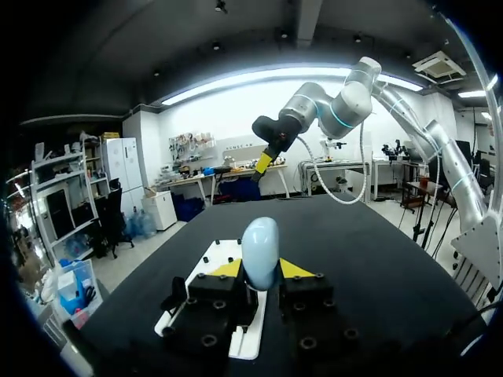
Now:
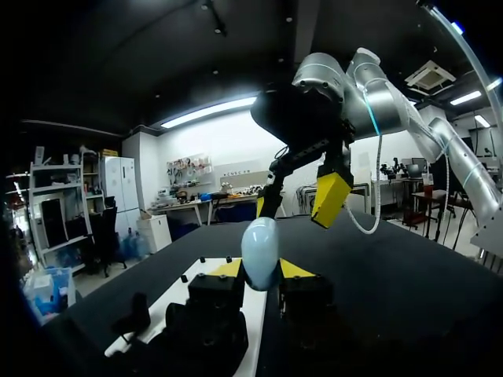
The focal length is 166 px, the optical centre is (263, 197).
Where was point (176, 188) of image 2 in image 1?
[179, 164]
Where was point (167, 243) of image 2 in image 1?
[172, 219]
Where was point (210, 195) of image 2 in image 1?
[213, 170]
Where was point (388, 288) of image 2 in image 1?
[360, 274]
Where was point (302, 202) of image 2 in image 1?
[304, 176]
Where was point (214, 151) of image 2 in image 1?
[215, 126]
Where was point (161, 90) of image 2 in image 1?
[160, 68]
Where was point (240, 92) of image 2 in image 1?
[243, 67]
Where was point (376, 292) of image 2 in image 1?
[350, 275]
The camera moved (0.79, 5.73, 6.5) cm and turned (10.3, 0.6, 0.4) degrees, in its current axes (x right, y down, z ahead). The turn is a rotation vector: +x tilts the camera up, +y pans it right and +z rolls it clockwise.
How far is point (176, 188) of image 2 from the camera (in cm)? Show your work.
In image 1: (179, 164)
Lens distortion: too large to triangulate
Depth by eye ≈ 328.6 cm
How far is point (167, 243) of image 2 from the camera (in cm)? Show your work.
In image 1: (172, 219)
Lens distortion: too large to triangulate
Depth by eye ≈ 243.2 cm
